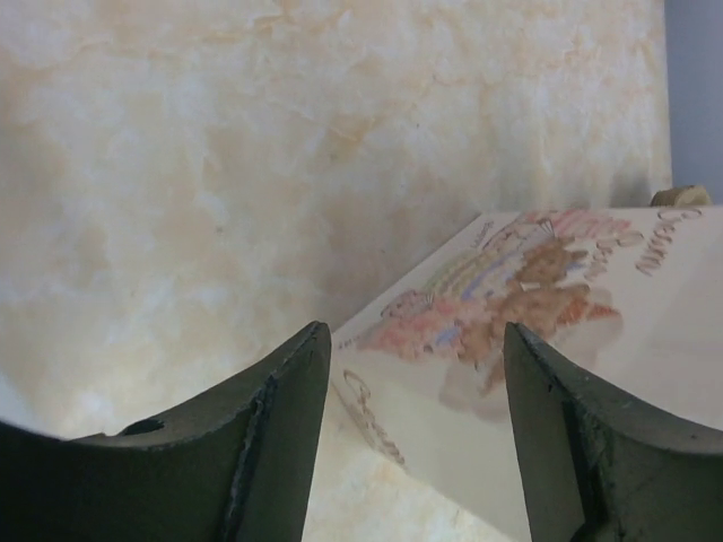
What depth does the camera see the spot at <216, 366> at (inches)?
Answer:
13.1 inches
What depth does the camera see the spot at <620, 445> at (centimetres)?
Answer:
6.1 centimetres
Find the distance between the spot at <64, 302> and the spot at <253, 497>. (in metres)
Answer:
0.251 metres
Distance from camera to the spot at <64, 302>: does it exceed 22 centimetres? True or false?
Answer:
True
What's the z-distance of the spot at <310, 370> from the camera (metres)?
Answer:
0.122 metres
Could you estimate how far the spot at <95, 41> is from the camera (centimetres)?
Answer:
28.7 centimetres
